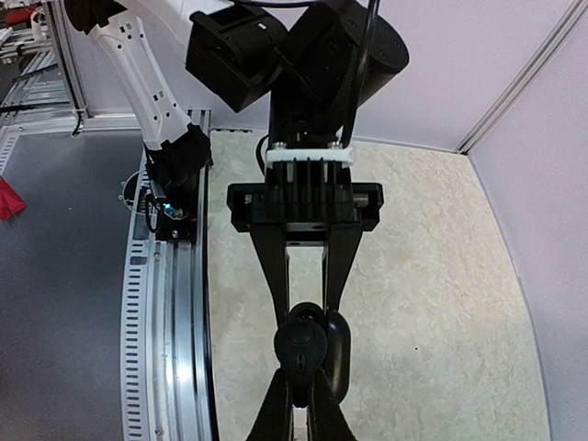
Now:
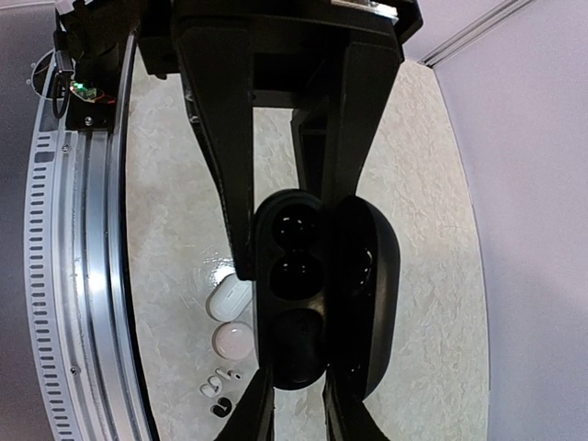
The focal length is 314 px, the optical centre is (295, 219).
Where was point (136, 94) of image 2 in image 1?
[212, 211]
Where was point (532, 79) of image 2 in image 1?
[553, 145]
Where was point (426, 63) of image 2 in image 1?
[461, 151]
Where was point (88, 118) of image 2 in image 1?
[175, 232]
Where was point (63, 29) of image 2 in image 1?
[153, 162]
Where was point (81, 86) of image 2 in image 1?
[168, 206]
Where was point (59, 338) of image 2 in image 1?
[147, 405]
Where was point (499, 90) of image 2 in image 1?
[526, 163]
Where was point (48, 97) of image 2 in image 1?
[138, 212]
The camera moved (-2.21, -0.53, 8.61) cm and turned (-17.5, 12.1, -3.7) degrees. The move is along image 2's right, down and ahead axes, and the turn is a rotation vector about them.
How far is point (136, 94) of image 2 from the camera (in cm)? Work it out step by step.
Match in image 1: (212, 211)
Lens distortion: too large to triangulate
Estimated depth: about 37.7 cm
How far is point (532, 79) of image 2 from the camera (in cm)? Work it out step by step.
Match in image 1: (553, 145)
Lens distortion: too large to triangulate
Estimated depth: about 50.1 cm
